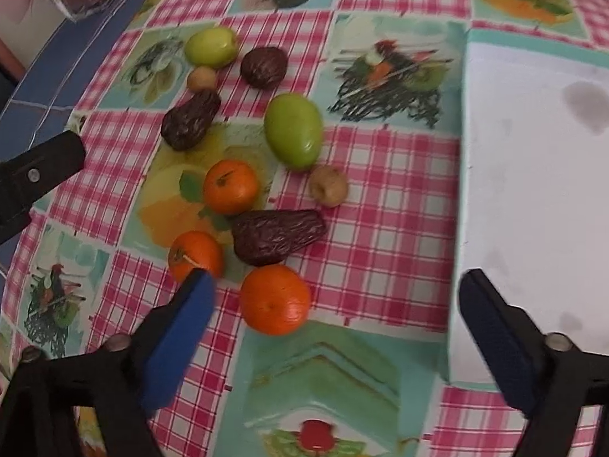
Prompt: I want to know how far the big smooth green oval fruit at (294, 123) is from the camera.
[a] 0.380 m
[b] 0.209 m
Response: [b]

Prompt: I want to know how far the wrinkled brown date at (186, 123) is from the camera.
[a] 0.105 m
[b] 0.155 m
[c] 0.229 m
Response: [c]

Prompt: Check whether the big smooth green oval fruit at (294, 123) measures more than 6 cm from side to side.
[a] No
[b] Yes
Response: [a]

